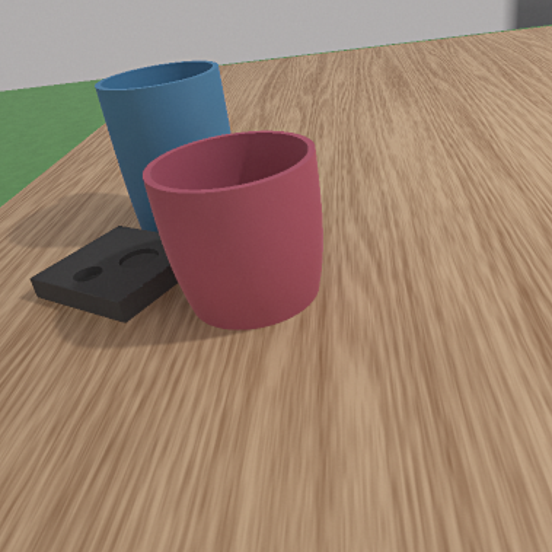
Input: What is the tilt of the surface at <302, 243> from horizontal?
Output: 86°
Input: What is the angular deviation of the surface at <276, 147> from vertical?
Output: 0°
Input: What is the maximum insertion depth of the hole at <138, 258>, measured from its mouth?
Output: 0.3cm
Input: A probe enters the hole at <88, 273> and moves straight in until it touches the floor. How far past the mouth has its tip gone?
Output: 0.6cm
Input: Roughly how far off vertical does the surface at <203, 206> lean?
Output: 0°
